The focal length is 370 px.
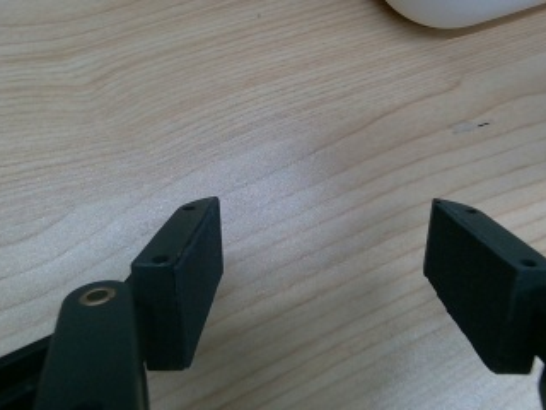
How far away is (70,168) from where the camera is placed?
0.411 feet

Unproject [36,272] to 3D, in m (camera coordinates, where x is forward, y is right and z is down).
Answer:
(0.113, -0.070, 0.020)

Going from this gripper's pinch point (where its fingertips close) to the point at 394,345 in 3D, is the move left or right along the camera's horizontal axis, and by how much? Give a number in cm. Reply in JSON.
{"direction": "right", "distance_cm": 2.3}

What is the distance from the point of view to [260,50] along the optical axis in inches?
5.89

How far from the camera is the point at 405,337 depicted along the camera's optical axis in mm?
112

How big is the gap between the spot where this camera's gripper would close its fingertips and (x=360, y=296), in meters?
0.03

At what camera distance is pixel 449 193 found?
13.1 centimetres

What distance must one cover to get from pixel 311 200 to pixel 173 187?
4.7 cm

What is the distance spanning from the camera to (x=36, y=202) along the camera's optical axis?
0.12m

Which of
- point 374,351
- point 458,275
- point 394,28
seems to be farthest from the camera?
point 394,28

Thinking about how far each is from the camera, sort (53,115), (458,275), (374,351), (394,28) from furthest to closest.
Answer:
(394,28) > (53,115) > (374,351) > (458,275)

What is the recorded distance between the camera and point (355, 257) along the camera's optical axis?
121mm

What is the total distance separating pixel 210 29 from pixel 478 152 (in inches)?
4.60

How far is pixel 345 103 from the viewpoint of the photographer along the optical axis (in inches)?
5.63

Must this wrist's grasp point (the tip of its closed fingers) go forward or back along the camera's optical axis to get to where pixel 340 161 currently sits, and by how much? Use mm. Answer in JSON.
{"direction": "forward", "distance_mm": 20}

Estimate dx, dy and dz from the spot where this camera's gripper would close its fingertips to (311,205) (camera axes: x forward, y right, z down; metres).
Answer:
(0.013, -0.001, -0.007)

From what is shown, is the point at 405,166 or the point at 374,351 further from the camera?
the point at 405,166

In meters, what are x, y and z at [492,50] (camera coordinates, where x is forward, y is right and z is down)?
(0.160, 0.098, -0.069)

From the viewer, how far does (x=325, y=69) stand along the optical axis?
0.15 metres

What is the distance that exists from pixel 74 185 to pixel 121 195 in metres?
0.02

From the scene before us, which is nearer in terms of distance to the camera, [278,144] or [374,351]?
[374,351]

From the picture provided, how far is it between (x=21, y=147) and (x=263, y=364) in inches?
4.18

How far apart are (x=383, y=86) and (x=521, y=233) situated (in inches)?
2.97

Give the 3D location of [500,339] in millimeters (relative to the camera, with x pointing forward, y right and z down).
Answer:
(70, 44, 26)

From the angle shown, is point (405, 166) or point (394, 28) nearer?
point (405, 166)

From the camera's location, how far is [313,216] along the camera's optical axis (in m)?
0.12

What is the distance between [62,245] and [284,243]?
68 millimetres
